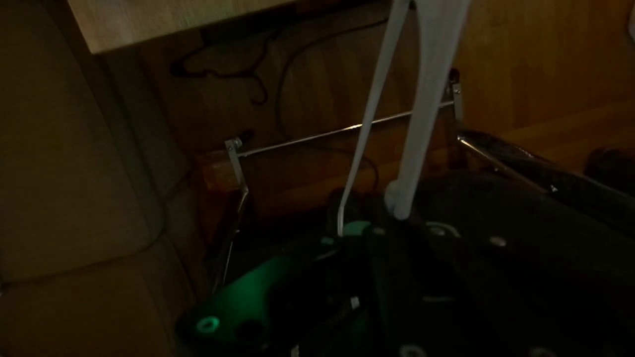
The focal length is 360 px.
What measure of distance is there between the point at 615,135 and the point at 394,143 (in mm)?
775

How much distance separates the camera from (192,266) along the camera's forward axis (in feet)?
3.419

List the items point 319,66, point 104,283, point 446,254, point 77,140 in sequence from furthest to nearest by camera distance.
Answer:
1. point 319,66
2. point 104,283
3. point 77,140
4. point 446,254

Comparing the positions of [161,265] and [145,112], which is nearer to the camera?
[161,265]

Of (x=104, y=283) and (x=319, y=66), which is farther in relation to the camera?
(x=319, y=66)

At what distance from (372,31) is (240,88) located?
1.451ft

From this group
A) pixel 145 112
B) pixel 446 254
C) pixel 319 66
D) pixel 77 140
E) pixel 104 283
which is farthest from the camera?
pixel 319 66

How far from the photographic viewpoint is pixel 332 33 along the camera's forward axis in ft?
3.608

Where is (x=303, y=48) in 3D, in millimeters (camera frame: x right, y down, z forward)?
(-52, -402, 1111)

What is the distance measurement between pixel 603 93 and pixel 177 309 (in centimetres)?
146.6

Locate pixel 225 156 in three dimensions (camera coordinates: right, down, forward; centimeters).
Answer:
(-31.1, -7.6, 120.0)

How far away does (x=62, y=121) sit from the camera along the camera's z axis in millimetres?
701

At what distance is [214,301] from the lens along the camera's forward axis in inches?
3.64

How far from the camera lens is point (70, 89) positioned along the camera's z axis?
2.281ft

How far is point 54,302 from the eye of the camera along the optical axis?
84.9 cm

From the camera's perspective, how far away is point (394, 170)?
4.143ft

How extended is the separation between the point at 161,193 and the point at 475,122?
3.279 feet

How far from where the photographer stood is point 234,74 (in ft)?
3.707

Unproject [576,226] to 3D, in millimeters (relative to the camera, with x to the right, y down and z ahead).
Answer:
(299, 54, 426)

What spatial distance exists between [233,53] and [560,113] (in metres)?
1.090

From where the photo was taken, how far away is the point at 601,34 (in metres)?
1.139

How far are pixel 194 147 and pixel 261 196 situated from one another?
276 millimetres

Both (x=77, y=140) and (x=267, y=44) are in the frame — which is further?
(x=267, y=44)
